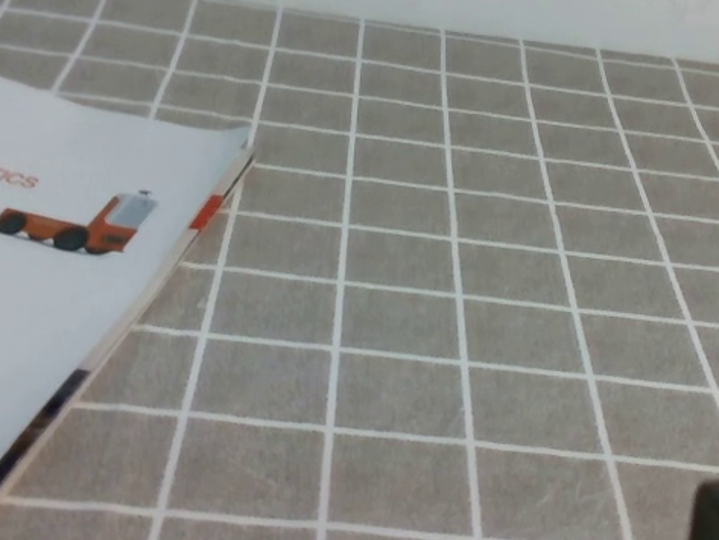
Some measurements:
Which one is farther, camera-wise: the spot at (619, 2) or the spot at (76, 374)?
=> The spot at (619, 2)
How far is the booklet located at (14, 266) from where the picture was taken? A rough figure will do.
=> ~35 centimetres
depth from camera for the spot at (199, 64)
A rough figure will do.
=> ~49 centimetres
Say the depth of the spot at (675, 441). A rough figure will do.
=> ~32 centimetres
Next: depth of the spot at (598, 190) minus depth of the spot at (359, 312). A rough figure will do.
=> ~9 centimetres
